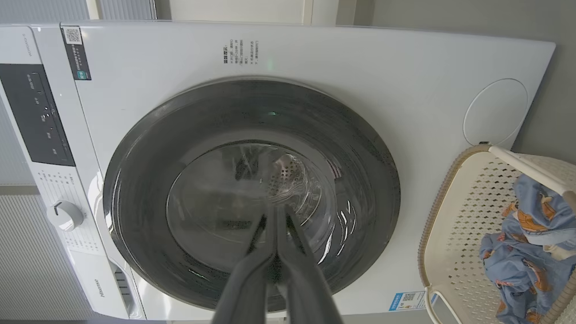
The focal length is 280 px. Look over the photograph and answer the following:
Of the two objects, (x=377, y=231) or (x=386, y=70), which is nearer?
(x=386, y=70)

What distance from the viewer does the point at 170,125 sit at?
355mm

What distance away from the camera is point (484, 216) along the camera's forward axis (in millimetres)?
508

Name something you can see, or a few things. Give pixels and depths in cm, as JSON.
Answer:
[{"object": "door", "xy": [142, 188], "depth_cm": 41.6}, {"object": "control panel", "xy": [36, 114], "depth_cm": 36.3}]

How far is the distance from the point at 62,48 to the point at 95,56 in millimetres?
41

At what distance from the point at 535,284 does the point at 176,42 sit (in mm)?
552

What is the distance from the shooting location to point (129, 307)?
559mm

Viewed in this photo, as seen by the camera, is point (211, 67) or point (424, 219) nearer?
point (211, 67)

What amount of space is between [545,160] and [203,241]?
53.4cm

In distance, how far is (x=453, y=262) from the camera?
0.54 meters

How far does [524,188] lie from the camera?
0.38 meters

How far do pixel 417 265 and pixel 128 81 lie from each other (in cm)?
61.2

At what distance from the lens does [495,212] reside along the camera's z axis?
50.4 centimetres

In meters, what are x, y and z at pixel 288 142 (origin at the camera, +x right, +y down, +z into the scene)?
(0.000, -0.028, 0.407)

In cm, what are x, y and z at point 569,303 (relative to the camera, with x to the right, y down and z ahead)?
(29.0, 14.5, 29.4)

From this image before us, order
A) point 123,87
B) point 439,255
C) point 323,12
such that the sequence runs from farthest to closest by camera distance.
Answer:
point 323,12 → point 439,255 → point 123,87

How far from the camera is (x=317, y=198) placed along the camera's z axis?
0.52 meters

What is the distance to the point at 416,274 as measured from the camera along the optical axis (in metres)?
0.60
